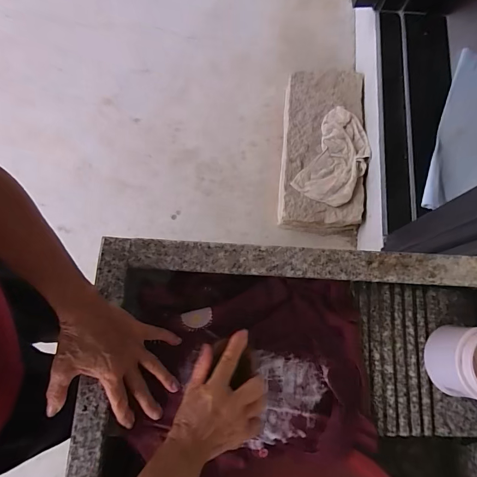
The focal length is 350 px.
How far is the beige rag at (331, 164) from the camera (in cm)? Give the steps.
Opposite edges: (357, 117), (314, 200)
Physical size ≈ 31.9 cm
Size in pixels = √((357 - 314)² + (200 - 117)²) = 93 px
Distance from the camera = focal length × physical size / size in pixels = 350 × 31.9 / 93 = 120.1 cm
